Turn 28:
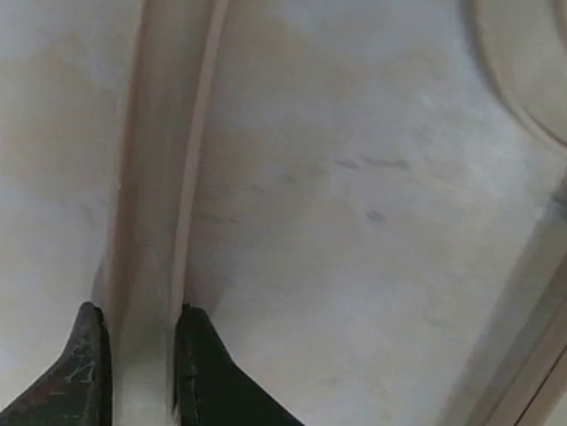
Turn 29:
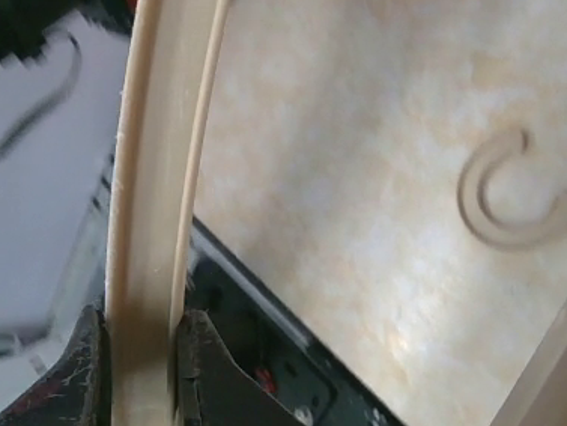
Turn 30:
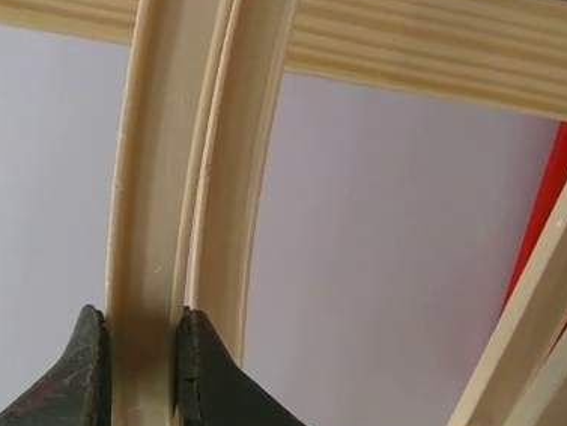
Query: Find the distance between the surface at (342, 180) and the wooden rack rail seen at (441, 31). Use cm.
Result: 40.0 cm
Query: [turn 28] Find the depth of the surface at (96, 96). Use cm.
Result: 12.8 cm
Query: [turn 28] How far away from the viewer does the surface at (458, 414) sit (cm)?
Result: 15.9 cm
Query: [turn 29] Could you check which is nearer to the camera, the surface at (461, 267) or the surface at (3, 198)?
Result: the surface at (461, 267)
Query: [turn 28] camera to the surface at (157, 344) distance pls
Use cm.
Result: 14.2 cm
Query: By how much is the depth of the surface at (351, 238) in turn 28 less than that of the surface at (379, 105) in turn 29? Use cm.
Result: 39.0 cm
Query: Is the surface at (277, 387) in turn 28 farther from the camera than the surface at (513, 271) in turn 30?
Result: no
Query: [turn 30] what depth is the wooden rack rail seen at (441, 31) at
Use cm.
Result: 28.0 cm
